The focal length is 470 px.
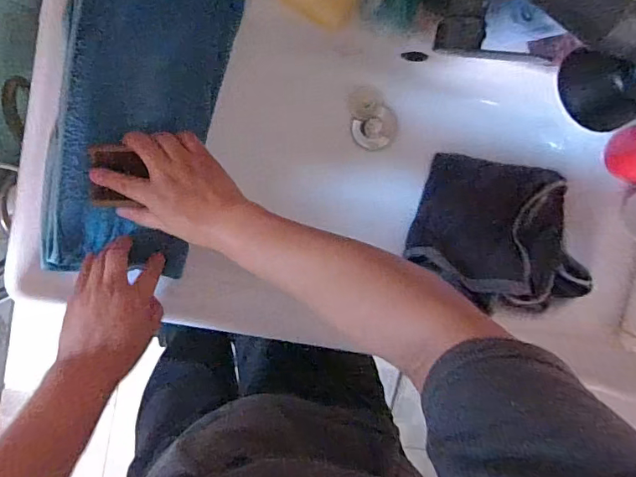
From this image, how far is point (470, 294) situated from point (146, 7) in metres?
0.508

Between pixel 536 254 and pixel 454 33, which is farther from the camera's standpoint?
pixel 536 254

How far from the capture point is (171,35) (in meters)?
0.459

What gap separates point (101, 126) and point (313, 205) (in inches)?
11.02

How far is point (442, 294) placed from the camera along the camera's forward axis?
0.383 meters

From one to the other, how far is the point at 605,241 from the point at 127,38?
612mm

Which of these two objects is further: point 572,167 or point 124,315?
point 572,167

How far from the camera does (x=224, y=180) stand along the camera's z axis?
448mm

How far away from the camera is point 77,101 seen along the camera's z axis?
0.434 metres

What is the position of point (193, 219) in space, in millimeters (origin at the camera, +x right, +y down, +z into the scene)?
(-122, -19, 441)

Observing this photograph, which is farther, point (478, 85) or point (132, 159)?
point (478, 85)

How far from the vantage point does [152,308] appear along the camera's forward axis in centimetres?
45.9

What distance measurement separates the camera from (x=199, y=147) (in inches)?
17.58

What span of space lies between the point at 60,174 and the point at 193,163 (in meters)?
0.145

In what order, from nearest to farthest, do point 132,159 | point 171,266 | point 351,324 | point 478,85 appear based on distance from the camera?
point 351,324 < point 132,159 < point 171,266 < point 478,85

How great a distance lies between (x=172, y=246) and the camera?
50.9cm

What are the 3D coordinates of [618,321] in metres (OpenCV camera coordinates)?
(0.359, 0.095, 0.661)

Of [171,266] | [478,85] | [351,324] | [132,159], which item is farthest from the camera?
[478,85]

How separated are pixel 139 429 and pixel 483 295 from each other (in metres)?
0.582

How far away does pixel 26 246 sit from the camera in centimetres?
44.4

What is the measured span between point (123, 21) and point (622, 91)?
0.416 metres

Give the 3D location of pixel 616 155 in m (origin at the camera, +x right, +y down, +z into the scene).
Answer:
(0.335, -0.101, 0.596)

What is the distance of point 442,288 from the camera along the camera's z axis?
0.387 metres
